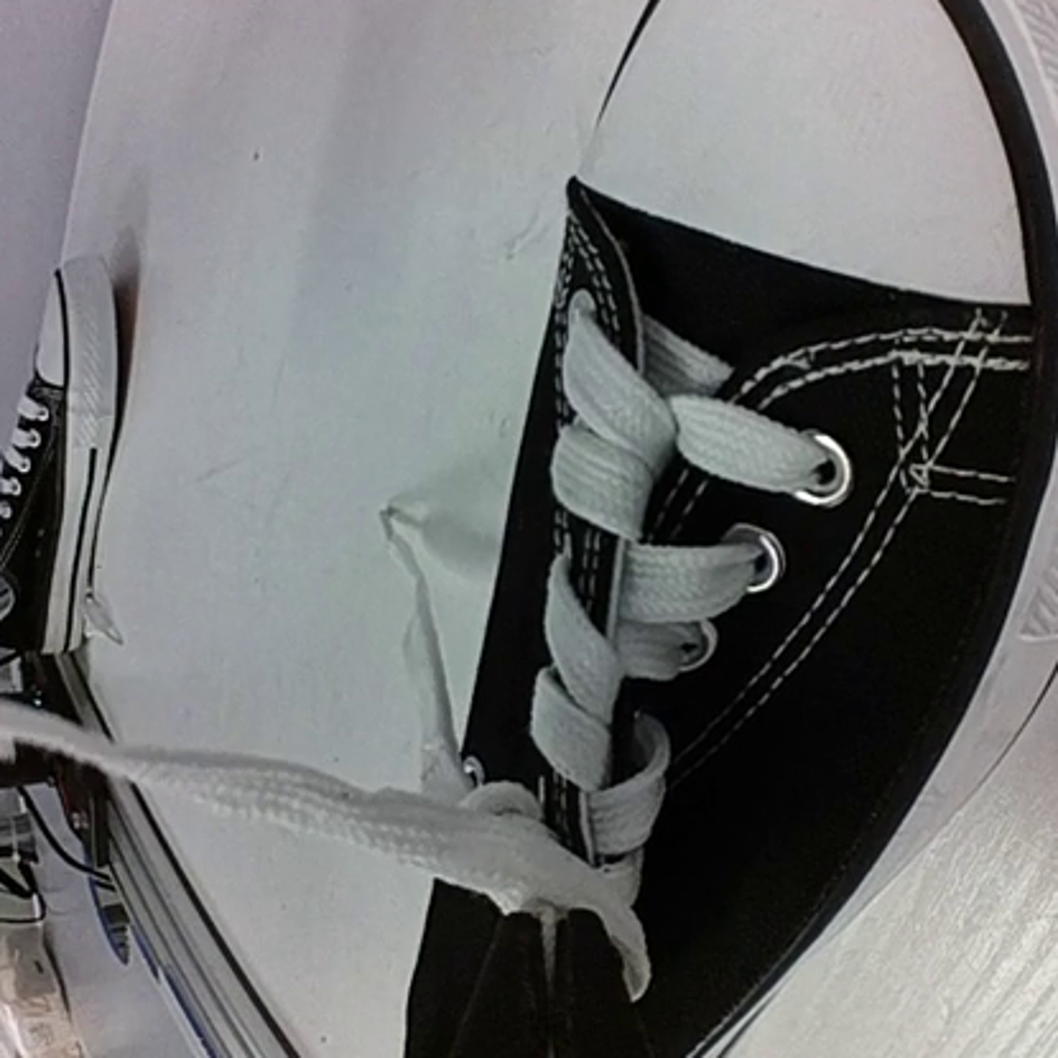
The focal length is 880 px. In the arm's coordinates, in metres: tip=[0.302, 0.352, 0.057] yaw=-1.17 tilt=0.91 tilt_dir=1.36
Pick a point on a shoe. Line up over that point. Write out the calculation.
Shoe: pixel (44, 485)
Going straight down, the gripper lands at: (735, 858)
Offset right in the image ≈ -0.418 m
Offset up in the image ≈ 0.062 m
Image right, in the arm's axes = (cos(yaw), sin(yaw)) = (cos(-1.17), sin(-1.17)) = (0.390, -0.921)
Image up, in the arm's axes = (-sin(yaw), cos(yaw)) = (0.921, 0.390)
Move = offset right · image right + offset up · image up = -0.418 · (0.390, -0.921) + 0.062 · (0.921, 0.390) = (-0.106, 0.409) m
Goal = tip + move = (0.302, 0.352) + (-0.106, 0.409) = (0.196, 0.761) m
Length of the move = √((-0.106)² + 0.409²) = 0.423 m
Lined up to begin with (within 0.02 m)? 0.423 ≥ 0.02, so no
